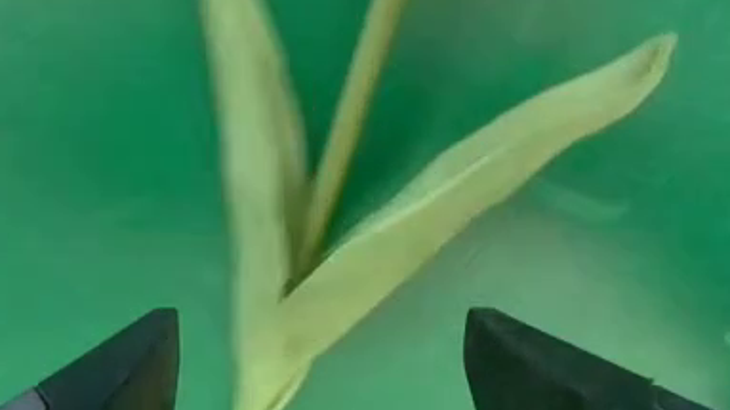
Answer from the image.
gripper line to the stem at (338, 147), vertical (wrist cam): Up: 30 mm.
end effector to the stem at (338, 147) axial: 17 mm.
